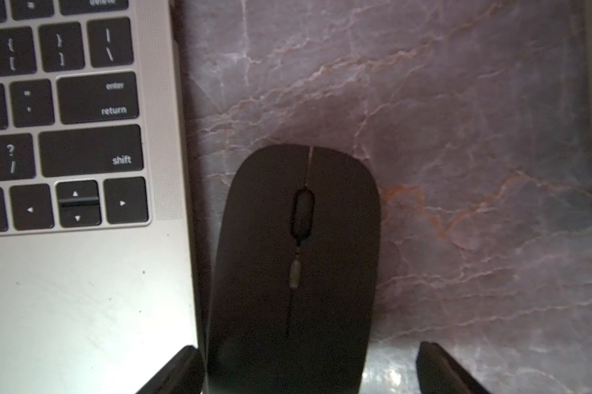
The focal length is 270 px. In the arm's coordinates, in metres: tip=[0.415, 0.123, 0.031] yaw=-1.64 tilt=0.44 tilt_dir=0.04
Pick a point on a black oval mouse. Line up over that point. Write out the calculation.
Black oval mouse: at (294, 284)
Spot straight below the gripper: (309, 361)
Error right in the picture ≈ -0.005 m
Error up in the picture ≈ 0.026 m
Picture right, in the arm's axes = (cos(yaw), sin(yaw)) = (cos(-1.64), sin(-1.64)) = (-0.069, -0.998)
Picture up, in the arm's axes = (-sin(yaw), cos(yaw)) = (0.998, -0.069)
Move = error right × picture right + error up × picture up = -0.005 × (-0.069, -0.998) + 0.026 × (0.998, -0.069) = (0.026, 0.003) m
New position = tip + move = (0.415, 0.123) + (0.026, 0.003) = (0.441, 0.126) m
Length of the move = √(0.026² + 0.003²) = 0.026 m
Lined up before moving (within 0.02 m)? 0.026 ≥ 0.02, so no
